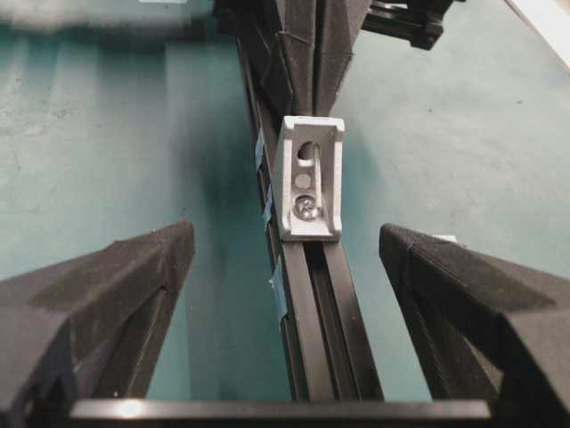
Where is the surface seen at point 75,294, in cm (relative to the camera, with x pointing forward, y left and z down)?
(9.8, 3.4, 1.5)

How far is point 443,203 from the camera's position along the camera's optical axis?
24.8cm

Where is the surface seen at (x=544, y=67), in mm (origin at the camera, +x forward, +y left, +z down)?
(346, -165, -88)

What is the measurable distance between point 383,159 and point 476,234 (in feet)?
0.18

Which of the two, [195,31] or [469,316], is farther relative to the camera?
[195,31]

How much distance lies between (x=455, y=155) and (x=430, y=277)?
0.16 metres

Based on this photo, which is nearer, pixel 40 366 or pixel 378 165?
pixel 40 366

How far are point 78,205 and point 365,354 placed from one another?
12.8 centimetres

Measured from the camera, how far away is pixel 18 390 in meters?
0.09

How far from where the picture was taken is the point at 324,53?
185mm

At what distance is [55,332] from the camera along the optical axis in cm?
8.8

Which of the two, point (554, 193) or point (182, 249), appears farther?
point (554, 193)

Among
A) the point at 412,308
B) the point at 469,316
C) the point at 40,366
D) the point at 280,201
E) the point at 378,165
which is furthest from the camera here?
the point at 378,165

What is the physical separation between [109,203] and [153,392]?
8.1cm

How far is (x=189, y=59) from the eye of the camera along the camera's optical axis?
299 millimetres

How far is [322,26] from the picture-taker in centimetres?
18.6

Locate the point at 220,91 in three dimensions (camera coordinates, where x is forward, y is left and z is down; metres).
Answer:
(0.283, 0.027, -0.059)

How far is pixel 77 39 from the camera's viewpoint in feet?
0.98

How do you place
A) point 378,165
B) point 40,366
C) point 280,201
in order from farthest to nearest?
point 378,165, point 280,201, point 40,366

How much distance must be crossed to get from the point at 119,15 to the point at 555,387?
0.987 feet

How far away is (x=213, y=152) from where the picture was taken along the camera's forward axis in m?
0.25

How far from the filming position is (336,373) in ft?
0.47

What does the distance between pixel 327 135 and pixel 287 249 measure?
0.04 metres
